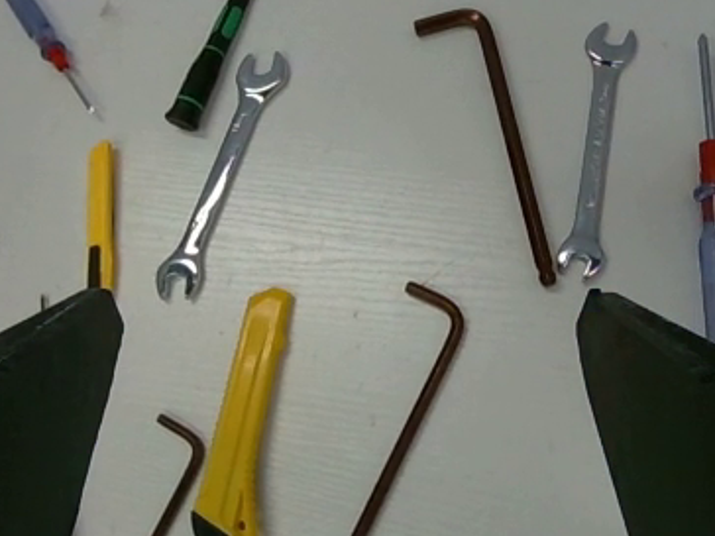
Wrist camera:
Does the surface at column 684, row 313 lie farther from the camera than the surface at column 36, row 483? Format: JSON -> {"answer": true}
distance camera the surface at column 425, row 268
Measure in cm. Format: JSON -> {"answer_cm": 37.7}
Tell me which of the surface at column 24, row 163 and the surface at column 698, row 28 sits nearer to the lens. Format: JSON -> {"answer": "surface at column 698, row 28"}
